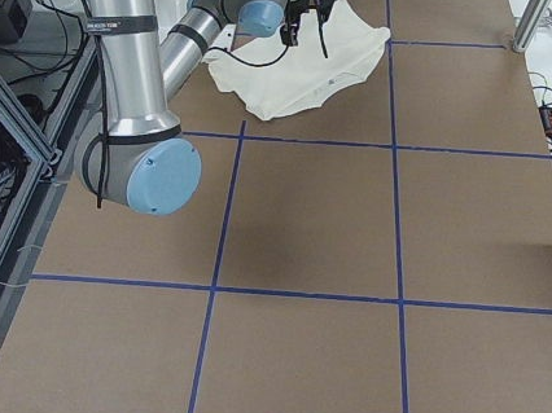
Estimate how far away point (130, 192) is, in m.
0.67
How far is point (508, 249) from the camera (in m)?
1.07
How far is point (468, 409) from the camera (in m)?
0.89
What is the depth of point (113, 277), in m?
1.03
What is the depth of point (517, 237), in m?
1.09
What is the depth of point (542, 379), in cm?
91.6
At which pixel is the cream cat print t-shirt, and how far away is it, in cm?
(267, 79), 134.7 cm
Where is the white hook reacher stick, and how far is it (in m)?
(550, 18), 1.667 m
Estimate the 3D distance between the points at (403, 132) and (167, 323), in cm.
73.0
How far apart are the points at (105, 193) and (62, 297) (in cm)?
42.8
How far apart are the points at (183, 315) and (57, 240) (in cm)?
35.1
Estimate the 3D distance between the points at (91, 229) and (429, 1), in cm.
122.4
